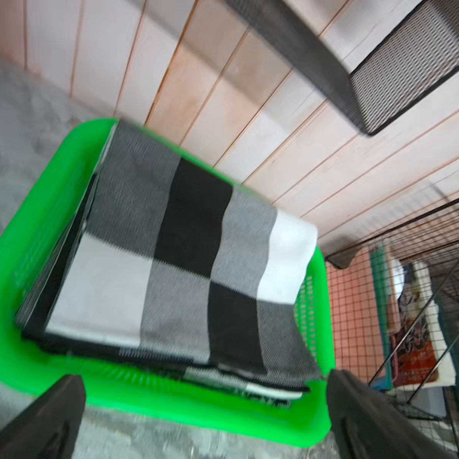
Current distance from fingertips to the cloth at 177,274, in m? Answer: About 0.21 meters.
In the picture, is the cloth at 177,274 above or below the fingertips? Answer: Above.
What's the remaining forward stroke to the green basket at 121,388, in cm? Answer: About 6 centimeters.
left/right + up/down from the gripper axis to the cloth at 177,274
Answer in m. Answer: 0.03 meters to the left and 0.09 meters down.
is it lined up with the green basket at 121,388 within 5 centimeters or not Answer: No.
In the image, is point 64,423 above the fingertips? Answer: No.
